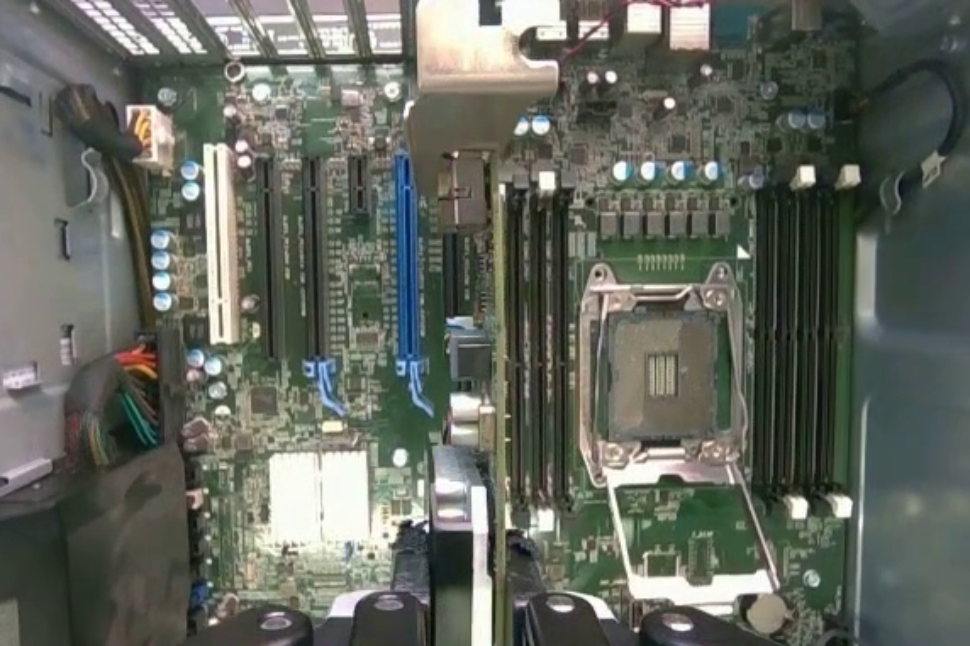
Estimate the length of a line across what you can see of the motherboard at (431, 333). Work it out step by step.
Real span ≈ 30.4 cm
Edge pixels: (182, 333), (847, 333)
Span in pixels = 847 - 182 = 665 px
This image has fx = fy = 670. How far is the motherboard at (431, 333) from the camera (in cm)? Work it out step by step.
Depth = focal length * real span / span in pixels = 670 * 30.4 / 665 = 30.6 cm
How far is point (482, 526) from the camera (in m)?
0.13
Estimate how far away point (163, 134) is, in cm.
28.0
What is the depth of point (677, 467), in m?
0.30
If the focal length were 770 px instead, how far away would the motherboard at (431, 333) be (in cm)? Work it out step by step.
Depth = focal length * real span / span in pixels = 770 * 30.4 / 665 = 35.2 cm
